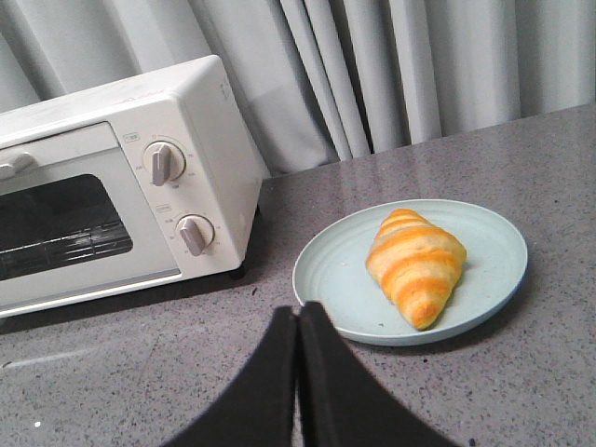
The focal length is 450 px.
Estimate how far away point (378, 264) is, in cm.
38.1
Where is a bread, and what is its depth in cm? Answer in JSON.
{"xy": [414, 261], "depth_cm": 36.2}
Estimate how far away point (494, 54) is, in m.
0.620
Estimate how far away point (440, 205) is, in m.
0.460
